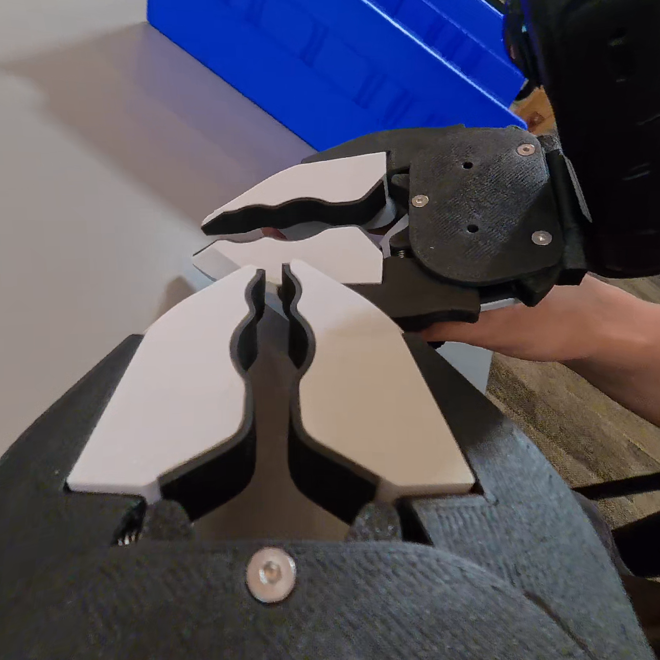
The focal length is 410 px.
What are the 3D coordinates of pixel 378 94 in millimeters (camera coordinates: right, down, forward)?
(29, -155, 260)

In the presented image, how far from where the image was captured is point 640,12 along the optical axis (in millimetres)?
77

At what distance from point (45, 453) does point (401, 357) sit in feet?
0.23

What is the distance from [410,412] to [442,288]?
7.7 cm

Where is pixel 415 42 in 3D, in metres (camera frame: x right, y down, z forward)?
(0.046, -0.166, 0.228)

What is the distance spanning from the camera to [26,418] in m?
0.14

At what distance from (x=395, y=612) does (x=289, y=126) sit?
1.048 feet

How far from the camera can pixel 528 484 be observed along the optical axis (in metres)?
0.07

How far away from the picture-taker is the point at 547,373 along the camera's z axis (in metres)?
1.60

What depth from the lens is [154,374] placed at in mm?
82

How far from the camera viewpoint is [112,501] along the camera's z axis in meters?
0.06

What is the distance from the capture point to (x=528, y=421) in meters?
1.42

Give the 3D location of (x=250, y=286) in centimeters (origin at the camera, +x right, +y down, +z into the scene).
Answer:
(-2.3, -1.3, 11.1)

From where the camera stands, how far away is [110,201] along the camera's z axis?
19.9 cm

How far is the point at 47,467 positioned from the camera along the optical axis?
6.3 centimetres
